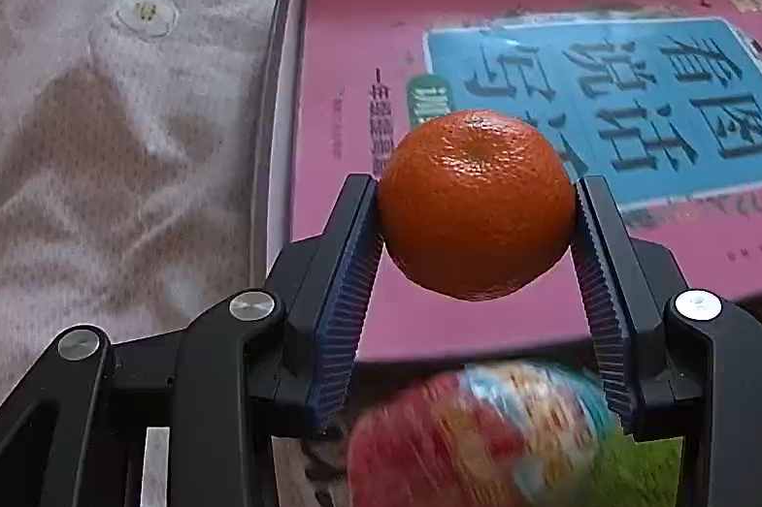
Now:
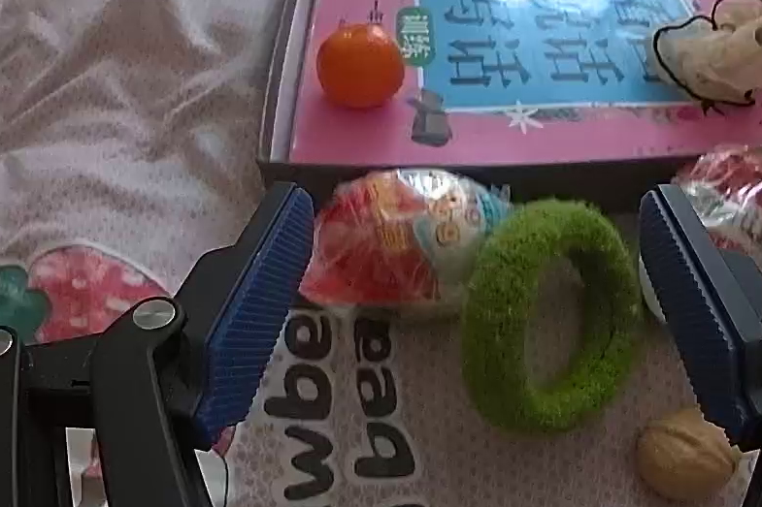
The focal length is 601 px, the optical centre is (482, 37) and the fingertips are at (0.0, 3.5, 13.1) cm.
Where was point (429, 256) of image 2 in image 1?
[537, 505]
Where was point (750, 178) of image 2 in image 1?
out of view
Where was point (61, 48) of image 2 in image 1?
out of view
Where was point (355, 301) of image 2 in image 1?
out of view
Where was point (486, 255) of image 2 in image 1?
[613, 488]
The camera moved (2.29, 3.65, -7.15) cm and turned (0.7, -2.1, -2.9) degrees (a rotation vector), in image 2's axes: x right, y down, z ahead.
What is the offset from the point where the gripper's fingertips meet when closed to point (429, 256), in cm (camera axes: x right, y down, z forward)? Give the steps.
In image 1: (537, 505)
Lens distortion: too large to triangulate
Estimated depth ≈ 17.0 cm
Right of the camera ≈ -1.6 cm
Down from the camera ≈ 6.5 cm
From the fingertips = (right, down, depth) - fingertips = (-1.6, 6.5, 17.0) - (0.0, 3.5, 13.1) = (-1.6, 3.0, 3.9) cm
Would closing now pinch that exact spot? no
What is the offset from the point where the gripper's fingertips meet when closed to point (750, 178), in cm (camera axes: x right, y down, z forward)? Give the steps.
In image 1: out of view, so can't triangulate
Estimated depth ≈ 19.4 cm
Right of the camera ≈ 9.5 cm
Down from the camera ≈ 5.0 cm
From the fingertips = (right, down, depth) - fingertips = (9.5, 5.0, 19.4) - (0.0, 3.5, 13.1) = (9.5, 1.5, 6.3) cm
Would closing now pinch that exact spot? no
